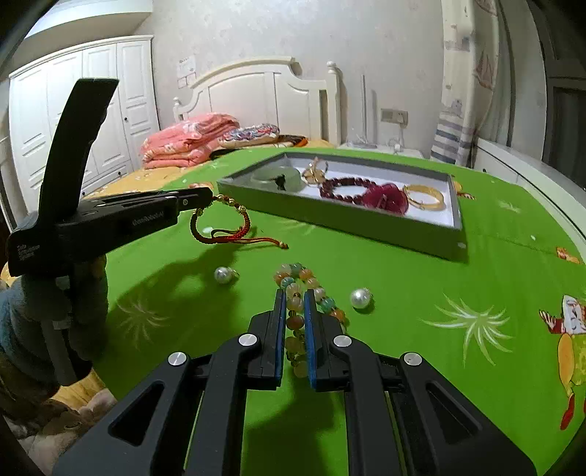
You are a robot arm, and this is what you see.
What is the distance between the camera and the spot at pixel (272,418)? 3.6 inches
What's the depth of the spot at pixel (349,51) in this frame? 39.5 inches
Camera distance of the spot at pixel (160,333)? 5.4 inches
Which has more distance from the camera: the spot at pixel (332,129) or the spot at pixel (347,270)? The spot at pixel (332,129)
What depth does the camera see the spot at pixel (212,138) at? 53.5 inches
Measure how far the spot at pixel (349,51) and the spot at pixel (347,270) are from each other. 58.8 inches
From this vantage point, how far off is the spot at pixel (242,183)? 12.8 inches
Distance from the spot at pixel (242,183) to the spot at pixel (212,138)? 51.0 inches
